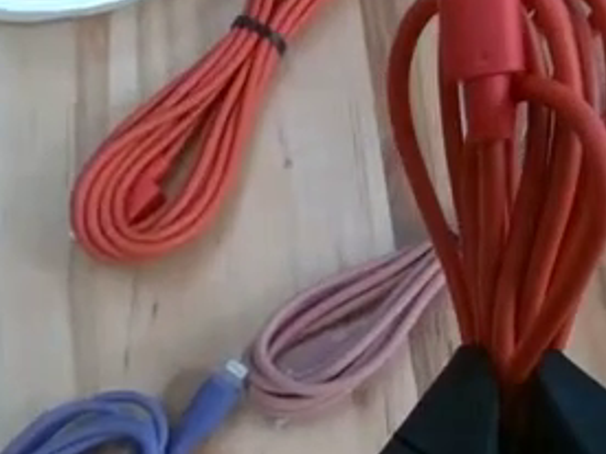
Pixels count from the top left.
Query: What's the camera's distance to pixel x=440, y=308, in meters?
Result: around 0.211 meters
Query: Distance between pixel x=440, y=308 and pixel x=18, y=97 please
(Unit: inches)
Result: around 6.1 inches
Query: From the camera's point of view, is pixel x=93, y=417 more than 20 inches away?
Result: nope
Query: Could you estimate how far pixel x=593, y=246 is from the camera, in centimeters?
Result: around 8.5 centimeters
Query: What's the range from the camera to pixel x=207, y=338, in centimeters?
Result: around 21.6 centimeters
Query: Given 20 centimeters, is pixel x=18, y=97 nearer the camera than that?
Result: nope
